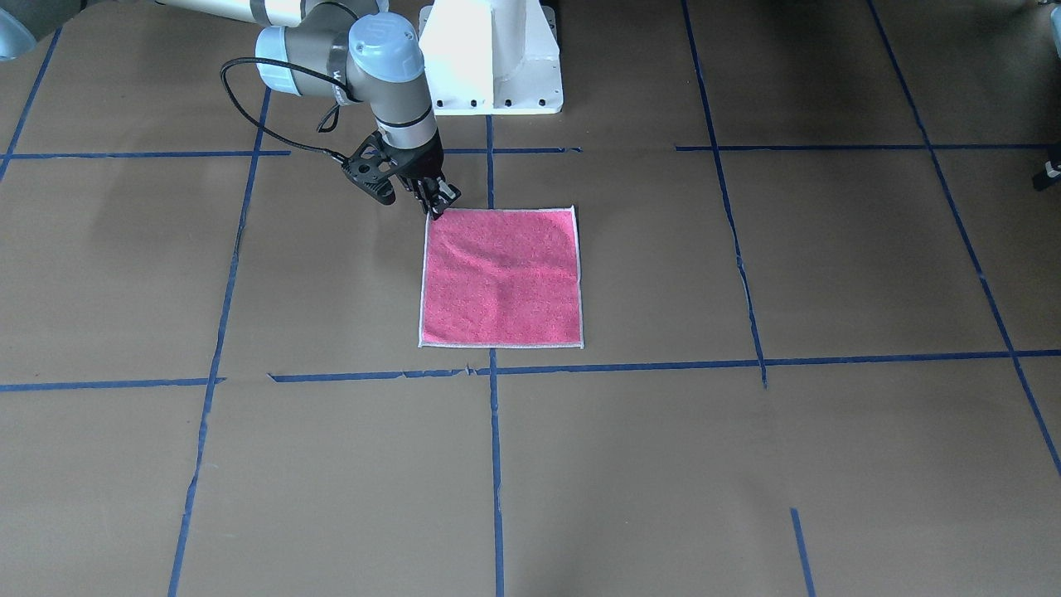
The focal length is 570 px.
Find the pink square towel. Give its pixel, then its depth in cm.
(492, 278), 89.0 cm
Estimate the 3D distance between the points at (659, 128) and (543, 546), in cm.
72.8
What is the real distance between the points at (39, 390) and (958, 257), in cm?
141.6
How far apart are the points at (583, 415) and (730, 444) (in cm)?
21.0
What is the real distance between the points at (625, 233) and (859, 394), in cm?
42.6
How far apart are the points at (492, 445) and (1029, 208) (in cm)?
102.0
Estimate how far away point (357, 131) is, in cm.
100.1
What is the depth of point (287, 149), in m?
0.977
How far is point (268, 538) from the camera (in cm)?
73.1
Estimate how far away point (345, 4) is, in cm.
71.4
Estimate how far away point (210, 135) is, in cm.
98.3
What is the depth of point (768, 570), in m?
0.733
